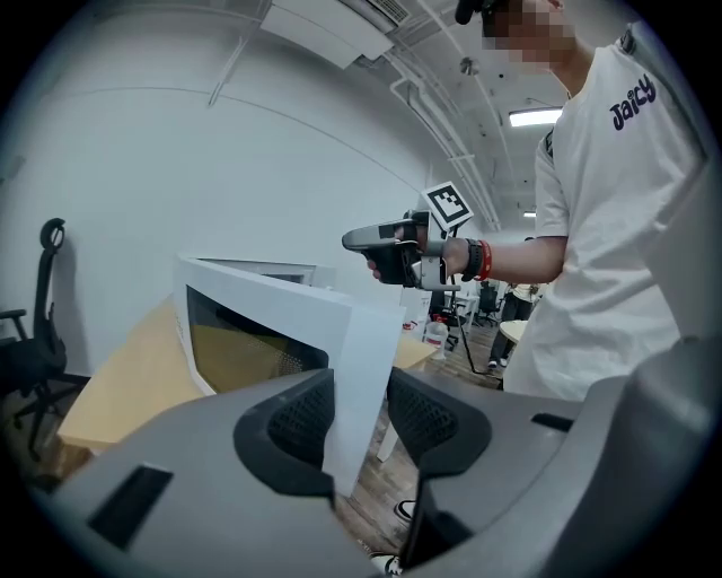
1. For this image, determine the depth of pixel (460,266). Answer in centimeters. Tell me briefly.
Pixel (460,266) sits 25.6 cm from the camera.
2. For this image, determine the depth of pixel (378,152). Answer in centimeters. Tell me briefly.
Pixel (378,152) sits 167.0 cm from the camera.
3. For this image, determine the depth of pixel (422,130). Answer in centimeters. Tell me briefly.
Pixel (422,130) sits 212.7 cm from the camera.
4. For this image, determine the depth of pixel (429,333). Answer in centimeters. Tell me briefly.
Pixel (429,333) sits 215.5 cm from the camera.
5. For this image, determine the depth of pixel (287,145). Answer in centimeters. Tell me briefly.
Pixel (287,145) sits 108.1 cm from the camera.
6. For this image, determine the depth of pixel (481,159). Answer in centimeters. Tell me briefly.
Pixel (481,159) sits 281.9 cm from the camera.
